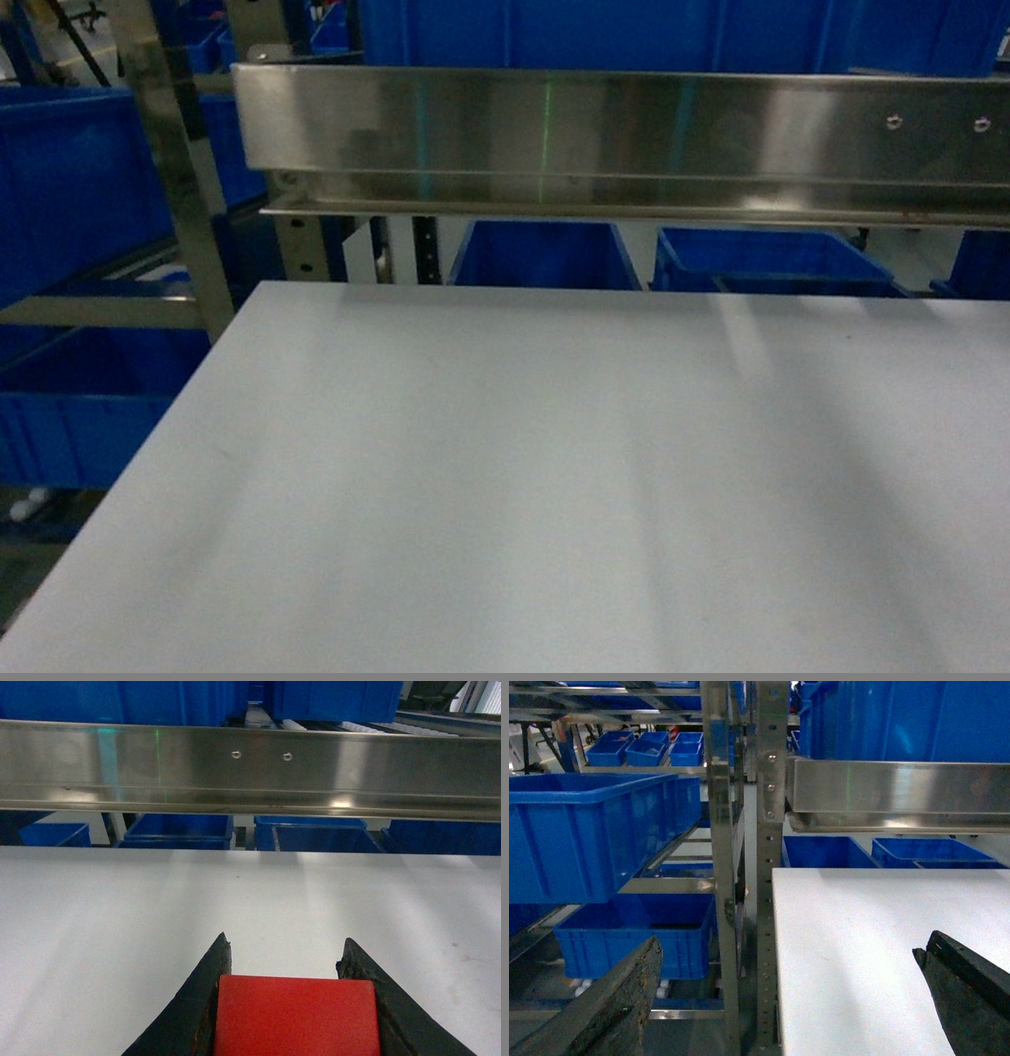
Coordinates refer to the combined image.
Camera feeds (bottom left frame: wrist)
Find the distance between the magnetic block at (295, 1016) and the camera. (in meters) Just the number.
0.068
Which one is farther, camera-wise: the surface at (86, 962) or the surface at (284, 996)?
surface at (86, 962)
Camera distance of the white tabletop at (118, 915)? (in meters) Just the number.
0.369
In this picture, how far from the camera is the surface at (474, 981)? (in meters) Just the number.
0.322
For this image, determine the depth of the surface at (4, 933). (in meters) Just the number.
0.344
